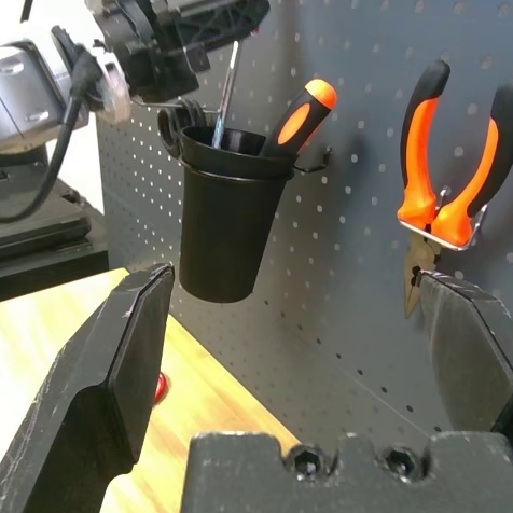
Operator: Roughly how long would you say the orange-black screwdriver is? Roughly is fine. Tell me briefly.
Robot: About 2 inches, I think.
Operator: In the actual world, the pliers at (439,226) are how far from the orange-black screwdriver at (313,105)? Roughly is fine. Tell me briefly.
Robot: Looks like 4 inches.
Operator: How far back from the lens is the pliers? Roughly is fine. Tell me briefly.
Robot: 9 inches or so.
